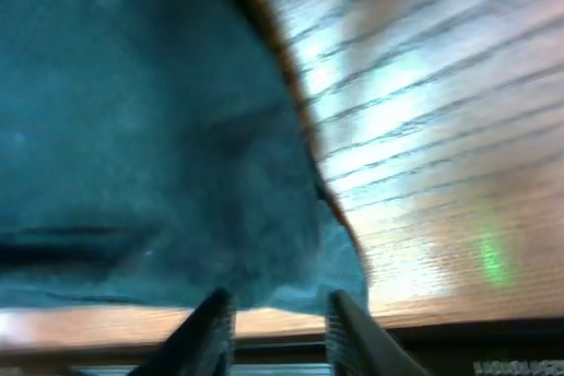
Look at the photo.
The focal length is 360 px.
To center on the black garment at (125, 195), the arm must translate left.
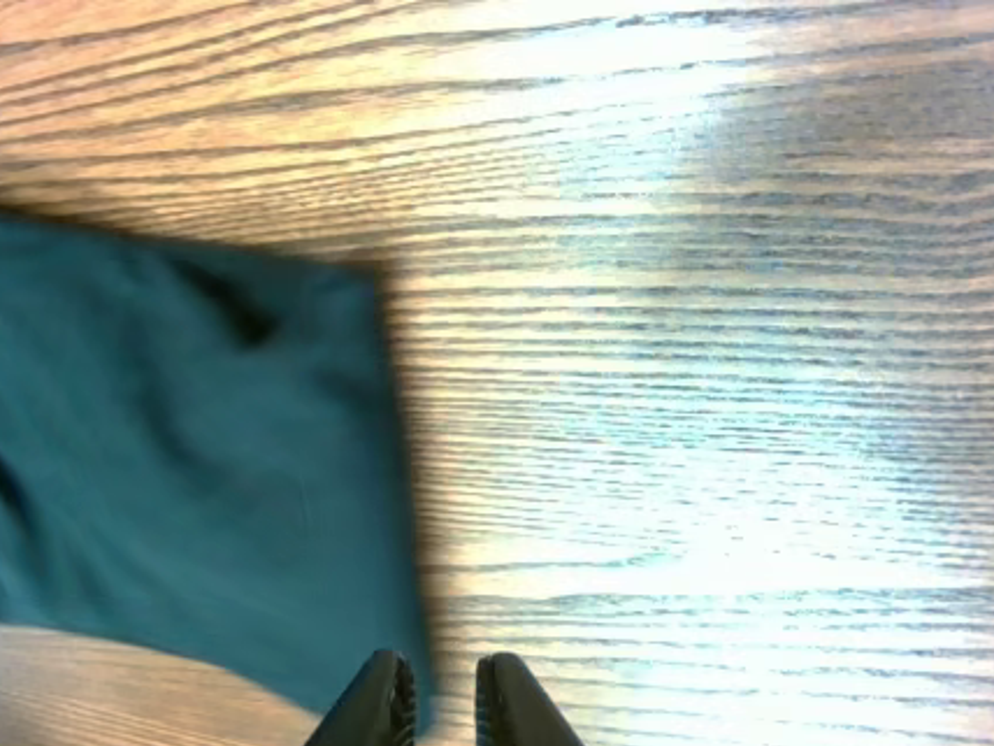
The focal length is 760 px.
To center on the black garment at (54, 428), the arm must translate left.
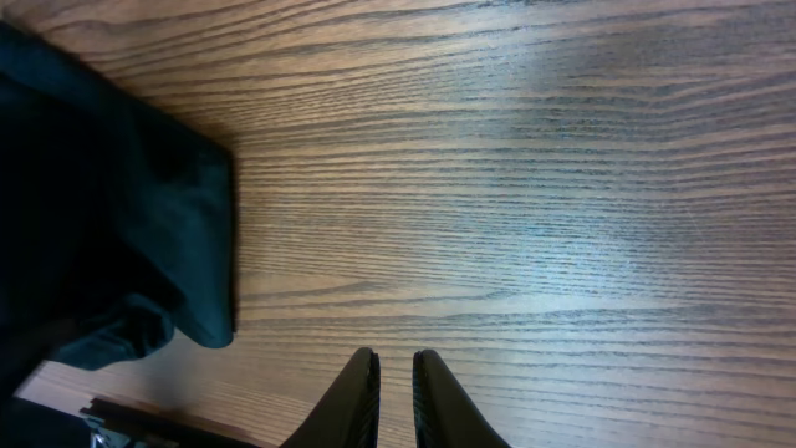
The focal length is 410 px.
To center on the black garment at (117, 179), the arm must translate left.
